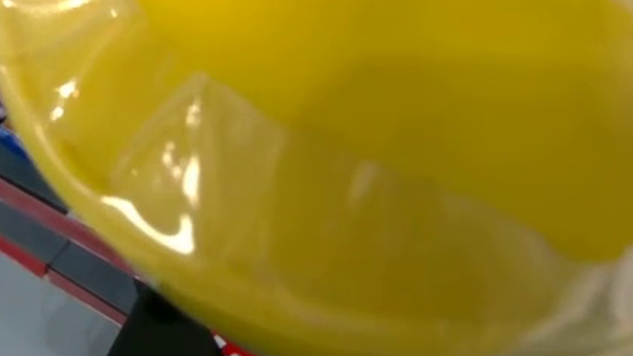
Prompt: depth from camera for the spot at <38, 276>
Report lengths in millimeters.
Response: approximately 1139 mm

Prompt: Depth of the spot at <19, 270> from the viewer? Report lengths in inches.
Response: approximately 45.4 in

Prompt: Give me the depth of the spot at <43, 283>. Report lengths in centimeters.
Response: approximately 113.6 cm

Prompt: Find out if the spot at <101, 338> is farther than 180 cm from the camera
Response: no

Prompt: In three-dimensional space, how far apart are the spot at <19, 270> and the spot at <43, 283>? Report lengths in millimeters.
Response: approximately 79 mm

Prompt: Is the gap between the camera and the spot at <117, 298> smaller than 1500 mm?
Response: yes

